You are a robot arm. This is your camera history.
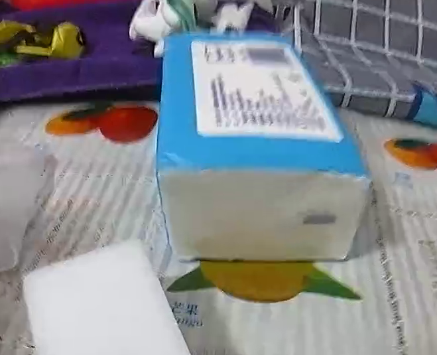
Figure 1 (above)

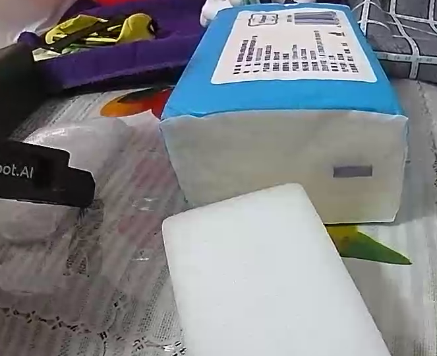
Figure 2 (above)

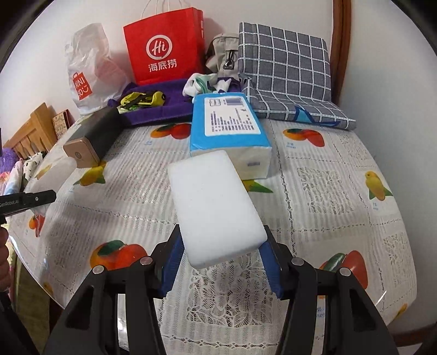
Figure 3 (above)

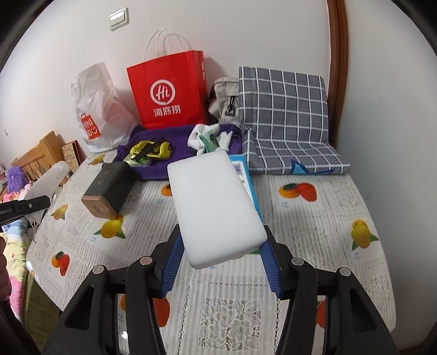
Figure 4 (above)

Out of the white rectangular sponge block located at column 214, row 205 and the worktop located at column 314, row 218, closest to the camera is the white rectangular sponge block.
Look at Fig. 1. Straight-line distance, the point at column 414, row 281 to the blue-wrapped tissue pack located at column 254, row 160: 11 cm.
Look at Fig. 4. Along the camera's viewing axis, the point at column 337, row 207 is 28 cm out.
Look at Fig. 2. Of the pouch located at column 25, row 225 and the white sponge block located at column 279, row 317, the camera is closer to the white sponge block.
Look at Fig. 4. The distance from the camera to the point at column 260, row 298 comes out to 19 cm.
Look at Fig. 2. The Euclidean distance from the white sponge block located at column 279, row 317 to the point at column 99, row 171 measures 16 cm.
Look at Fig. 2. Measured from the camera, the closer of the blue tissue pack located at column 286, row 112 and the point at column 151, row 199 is the blue tissue pack located at column 286, row 112.
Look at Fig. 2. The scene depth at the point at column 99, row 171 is 23 cm.
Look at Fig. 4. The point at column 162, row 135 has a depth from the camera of 50 cm.
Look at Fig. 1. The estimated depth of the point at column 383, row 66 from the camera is 36 cm.
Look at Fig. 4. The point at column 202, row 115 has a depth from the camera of 50 cm.
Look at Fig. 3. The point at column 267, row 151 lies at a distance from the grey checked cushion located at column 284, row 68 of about 33 cm.
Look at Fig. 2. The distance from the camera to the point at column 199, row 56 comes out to 19 cm.
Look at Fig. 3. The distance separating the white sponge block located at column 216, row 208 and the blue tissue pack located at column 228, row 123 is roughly 13 cm.
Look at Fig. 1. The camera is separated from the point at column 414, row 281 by 19 cm.
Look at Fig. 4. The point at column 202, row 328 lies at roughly 16 cm from the camera.
